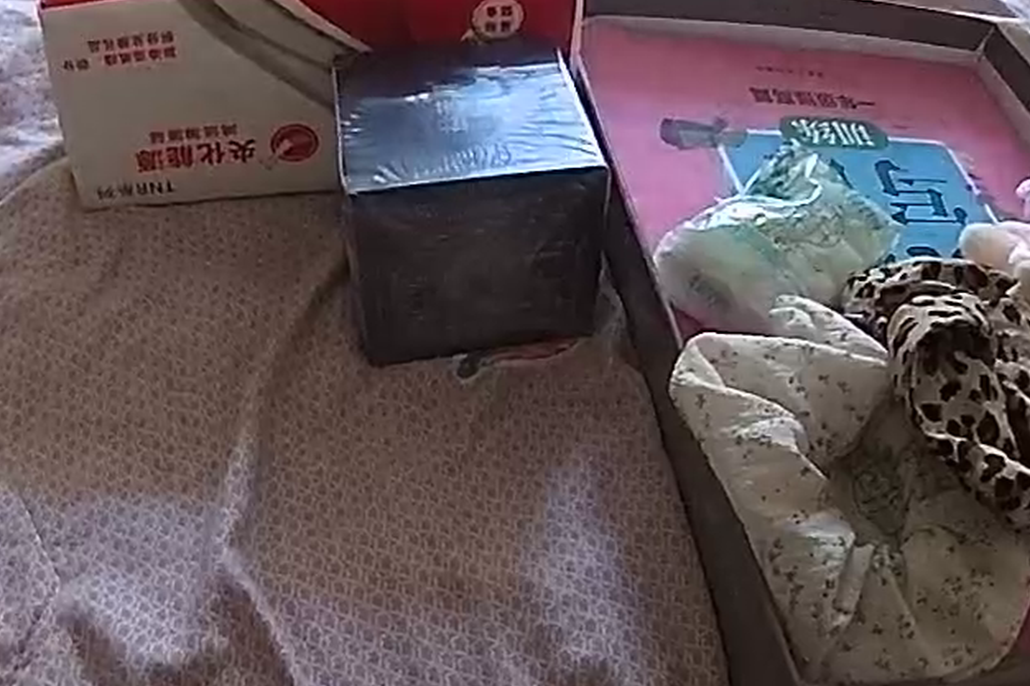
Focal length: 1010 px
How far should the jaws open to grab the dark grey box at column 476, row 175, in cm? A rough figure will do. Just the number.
7
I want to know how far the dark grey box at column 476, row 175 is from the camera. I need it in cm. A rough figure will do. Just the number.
27
